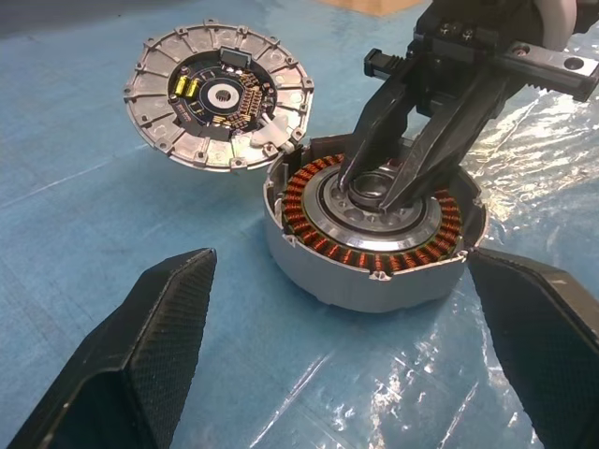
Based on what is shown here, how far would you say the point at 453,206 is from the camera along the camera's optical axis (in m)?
0.159

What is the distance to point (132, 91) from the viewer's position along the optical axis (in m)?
0.170

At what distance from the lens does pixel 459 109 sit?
14.9cm

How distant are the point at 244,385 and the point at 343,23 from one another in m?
0.445

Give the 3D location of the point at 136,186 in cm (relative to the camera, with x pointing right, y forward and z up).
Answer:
(-9.5, 21.5, 2.3)

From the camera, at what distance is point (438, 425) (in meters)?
0.128

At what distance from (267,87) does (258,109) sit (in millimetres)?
14

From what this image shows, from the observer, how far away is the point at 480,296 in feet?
0.312

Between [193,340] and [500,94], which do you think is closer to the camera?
[193,340]

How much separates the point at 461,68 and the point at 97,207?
0.194 meters

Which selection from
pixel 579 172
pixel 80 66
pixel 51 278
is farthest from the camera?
pixel 80 66

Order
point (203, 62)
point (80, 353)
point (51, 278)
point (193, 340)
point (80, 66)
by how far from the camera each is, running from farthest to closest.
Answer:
1. point (80, 66)
2. point (203, 62)
3. point (51, 278)
4. point (193, 340)
5. point (80, 353)

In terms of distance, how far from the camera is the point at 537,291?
0.073m

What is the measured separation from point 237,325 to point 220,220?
6.4 centimetres

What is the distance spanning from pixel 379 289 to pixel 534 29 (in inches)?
4.95

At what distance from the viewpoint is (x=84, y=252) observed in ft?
0.585

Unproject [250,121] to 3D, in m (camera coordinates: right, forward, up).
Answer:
(-0.024, 0.181, 0.052)

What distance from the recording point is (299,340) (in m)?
0.149

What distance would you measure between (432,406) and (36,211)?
213mm

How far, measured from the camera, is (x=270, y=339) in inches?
5.86

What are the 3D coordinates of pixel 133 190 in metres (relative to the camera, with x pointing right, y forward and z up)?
(-0.096, 0.212, 0.021)

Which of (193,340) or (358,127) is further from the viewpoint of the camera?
(358,127)

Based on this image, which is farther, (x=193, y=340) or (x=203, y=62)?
(x=203, y=62)
